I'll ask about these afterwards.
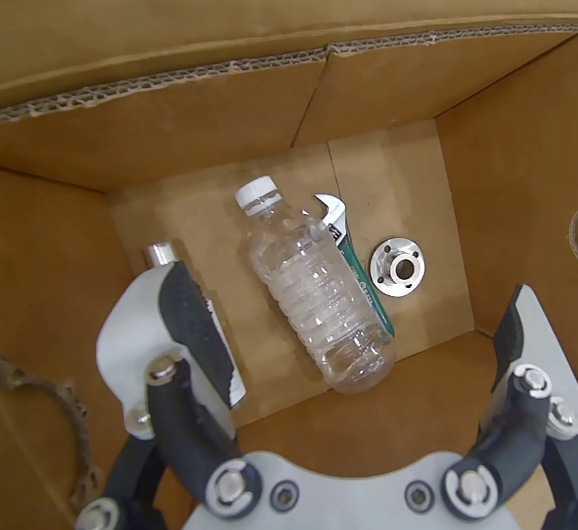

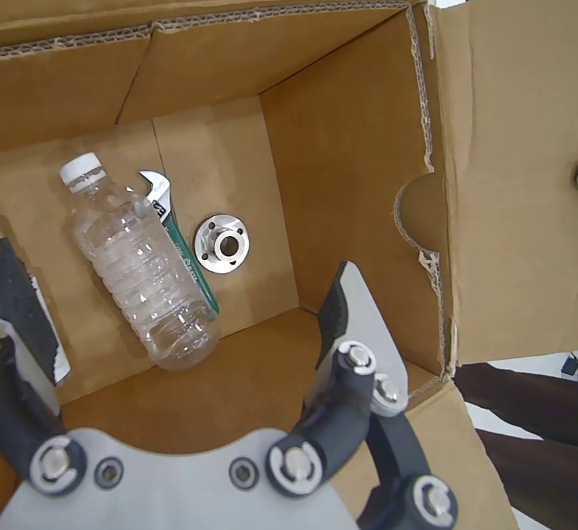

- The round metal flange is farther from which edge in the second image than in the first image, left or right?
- right
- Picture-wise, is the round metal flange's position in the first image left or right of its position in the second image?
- right
